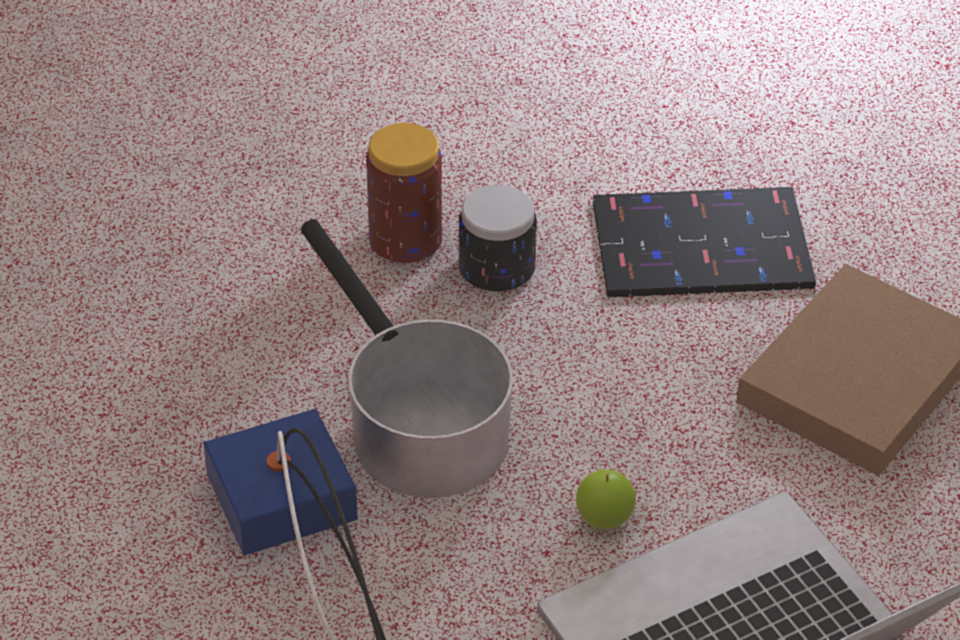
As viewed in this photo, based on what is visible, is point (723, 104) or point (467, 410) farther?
point (723, 104)

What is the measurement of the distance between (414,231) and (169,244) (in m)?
0.292

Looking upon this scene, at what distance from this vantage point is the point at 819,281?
2598 millimetres

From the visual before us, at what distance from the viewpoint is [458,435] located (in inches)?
90.54

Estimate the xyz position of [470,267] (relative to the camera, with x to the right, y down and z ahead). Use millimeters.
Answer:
(-11, -59, 2564)

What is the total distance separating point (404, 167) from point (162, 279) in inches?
12.42

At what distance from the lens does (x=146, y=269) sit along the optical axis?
260.5 centimetres

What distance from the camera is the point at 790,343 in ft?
8.111

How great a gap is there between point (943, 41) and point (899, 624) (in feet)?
3.525

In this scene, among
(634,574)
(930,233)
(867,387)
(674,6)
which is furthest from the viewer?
(674,6)

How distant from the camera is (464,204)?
254.6cm

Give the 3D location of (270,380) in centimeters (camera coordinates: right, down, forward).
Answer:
(-22.9, 6.6, 248.1)

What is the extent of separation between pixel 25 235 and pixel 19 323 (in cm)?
14.5

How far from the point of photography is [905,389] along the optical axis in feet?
7.954

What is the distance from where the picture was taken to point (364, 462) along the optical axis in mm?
2380

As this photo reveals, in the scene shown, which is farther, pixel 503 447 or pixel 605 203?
pixel 605 203

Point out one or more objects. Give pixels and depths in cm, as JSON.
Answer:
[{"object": "jar", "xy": [497, 238], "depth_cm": 252.1}, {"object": "book", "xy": [702, 242], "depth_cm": 262.7}]

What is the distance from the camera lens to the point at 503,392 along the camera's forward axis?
7.900 feet
